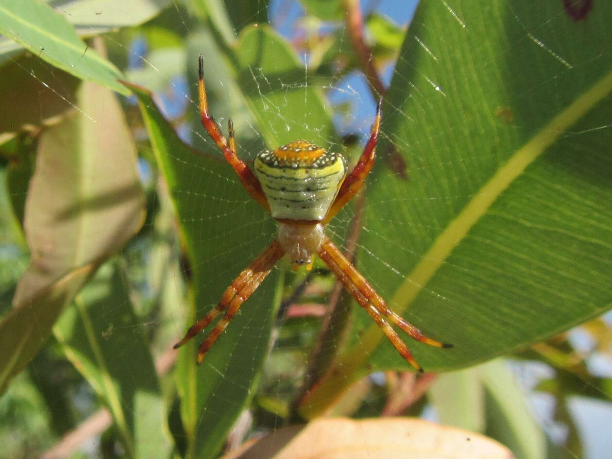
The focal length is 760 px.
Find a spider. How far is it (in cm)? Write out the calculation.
Pixel: (301, 224)
Edge pixels: (201, 57), (419, 371)
Apparent span = √((419 - 201)² + (371 - 57)²) = 382 px
Actual span ≈ 4.2 cm
Distance from the camera = focal length × actual span / apparent span = 760 × 4.2 / 382 = 8.4 cm
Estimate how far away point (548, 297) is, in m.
0.070
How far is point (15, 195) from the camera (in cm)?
8.7
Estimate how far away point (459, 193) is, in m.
0.074
